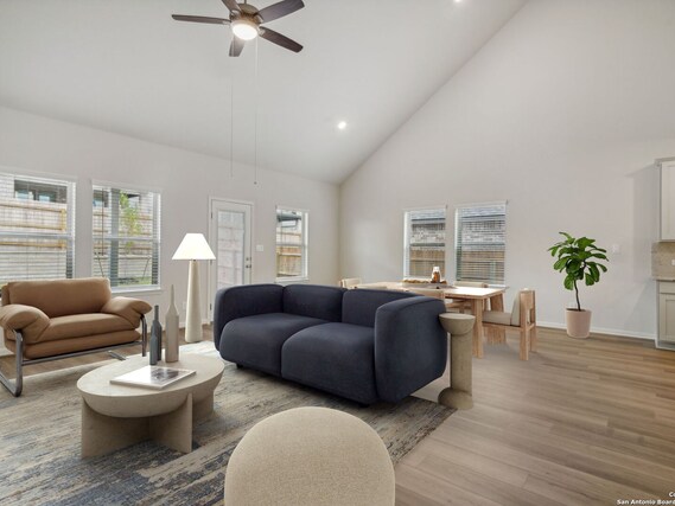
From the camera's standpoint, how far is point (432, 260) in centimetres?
665

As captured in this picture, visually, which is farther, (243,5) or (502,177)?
(502,177)

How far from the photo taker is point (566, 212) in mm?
5296

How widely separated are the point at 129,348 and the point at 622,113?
6858mm

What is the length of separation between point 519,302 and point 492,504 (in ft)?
8.01

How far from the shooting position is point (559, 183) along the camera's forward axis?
536cm

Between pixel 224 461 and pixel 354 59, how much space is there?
4.92m

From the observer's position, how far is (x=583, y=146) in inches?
204

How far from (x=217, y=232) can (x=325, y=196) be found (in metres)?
2.66

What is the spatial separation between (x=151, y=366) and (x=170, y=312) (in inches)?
13.2

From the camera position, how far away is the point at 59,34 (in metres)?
3.41

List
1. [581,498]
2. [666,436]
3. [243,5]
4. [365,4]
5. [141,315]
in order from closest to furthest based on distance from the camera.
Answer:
[581,498]
[666,436]
[243,5]
[141,315]
[365,4]

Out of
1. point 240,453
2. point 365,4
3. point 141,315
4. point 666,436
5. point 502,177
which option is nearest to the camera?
point 240,453

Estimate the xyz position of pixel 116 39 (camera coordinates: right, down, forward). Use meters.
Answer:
(-2.16, -2.09, 3.63)

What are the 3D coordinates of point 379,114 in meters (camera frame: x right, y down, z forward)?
(0.71, -2.38, 6.35)

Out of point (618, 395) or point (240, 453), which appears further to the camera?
point (618, 395)

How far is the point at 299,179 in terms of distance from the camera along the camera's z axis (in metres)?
7.11

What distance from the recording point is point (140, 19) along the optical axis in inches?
140

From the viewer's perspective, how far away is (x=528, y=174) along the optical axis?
221 inches

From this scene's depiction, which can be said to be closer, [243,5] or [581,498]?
[581,498]

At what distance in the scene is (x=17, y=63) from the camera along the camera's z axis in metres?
3.53

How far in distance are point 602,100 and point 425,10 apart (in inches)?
107

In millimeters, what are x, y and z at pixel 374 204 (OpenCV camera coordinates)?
(739, -977, 7422)
